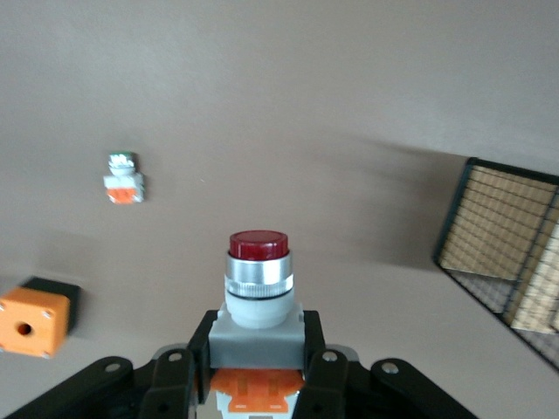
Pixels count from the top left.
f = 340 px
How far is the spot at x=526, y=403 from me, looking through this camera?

22.9 inches

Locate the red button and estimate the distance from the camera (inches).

x=257, y=288, 5.0 inches

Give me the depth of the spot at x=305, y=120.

17.1 inches

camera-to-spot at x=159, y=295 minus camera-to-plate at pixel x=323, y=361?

not in this picture

